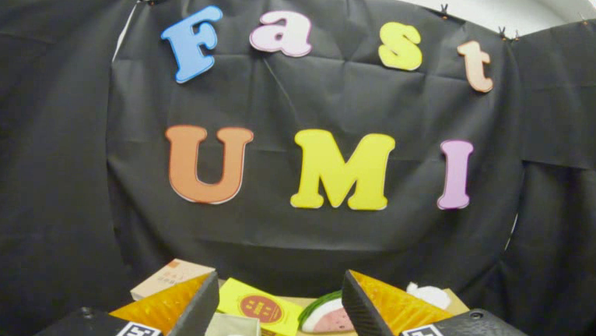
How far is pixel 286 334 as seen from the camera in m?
0.49

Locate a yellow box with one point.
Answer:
(260, 309)

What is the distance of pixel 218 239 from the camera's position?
81.4 centimetres

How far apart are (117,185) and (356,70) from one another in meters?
1.02

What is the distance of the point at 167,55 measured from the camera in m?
0.76

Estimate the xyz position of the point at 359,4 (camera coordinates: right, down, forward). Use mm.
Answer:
(242, -707, 734)

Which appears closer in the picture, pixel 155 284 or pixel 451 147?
pixel 155 284

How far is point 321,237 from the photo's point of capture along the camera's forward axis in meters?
0.82

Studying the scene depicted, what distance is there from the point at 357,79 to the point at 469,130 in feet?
1.60

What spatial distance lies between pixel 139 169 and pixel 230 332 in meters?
0.70

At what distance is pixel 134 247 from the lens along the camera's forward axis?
2.707 ft

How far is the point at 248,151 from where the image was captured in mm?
795

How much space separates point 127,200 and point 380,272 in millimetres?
1022

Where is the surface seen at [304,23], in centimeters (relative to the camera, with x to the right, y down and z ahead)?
(2.8, -58.9, 74.8)

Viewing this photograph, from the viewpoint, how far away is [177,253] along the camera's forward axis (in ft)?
2.66

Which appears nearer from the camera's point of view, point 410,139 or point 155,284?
point 155,284

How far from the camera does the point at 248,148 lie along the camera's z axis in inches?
31.24

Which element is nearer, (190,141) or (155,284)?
(155,284)
